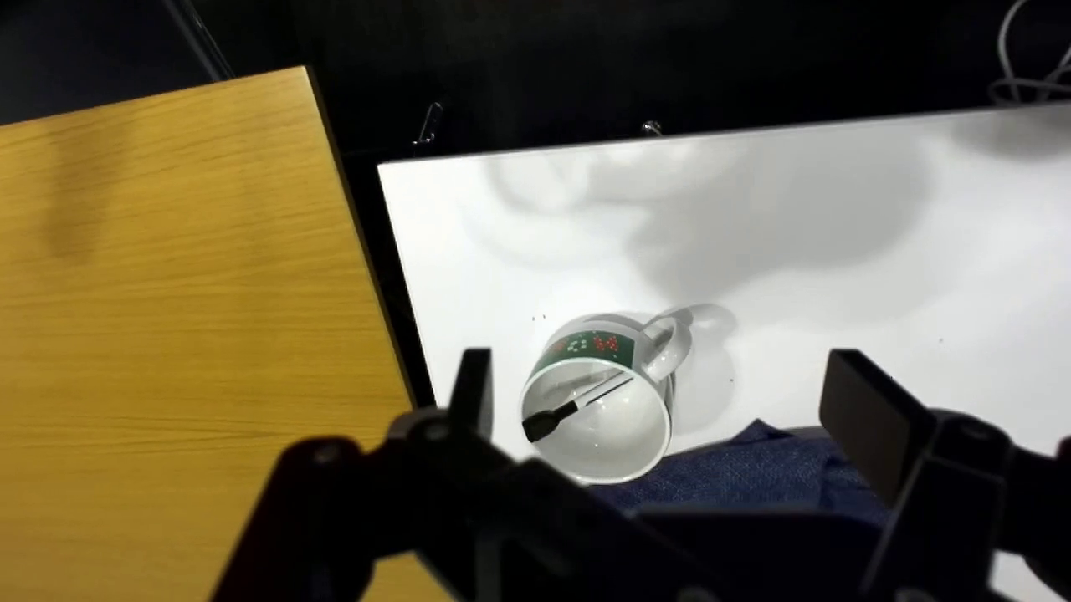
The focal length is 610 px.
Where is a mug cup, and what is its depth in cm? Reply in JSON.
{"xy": [617, 430], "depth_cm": 52.9}
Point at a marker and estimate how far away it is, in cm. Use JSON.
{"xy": [545, 424], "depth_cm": 48.1}
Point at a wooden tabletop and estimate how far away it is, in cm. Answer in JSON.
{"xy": [192, 276], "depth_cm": 60.7}
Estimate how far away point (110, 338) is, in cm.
67.1
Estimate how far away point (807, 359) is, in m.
0.506
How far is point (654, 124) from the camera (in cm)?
124.8
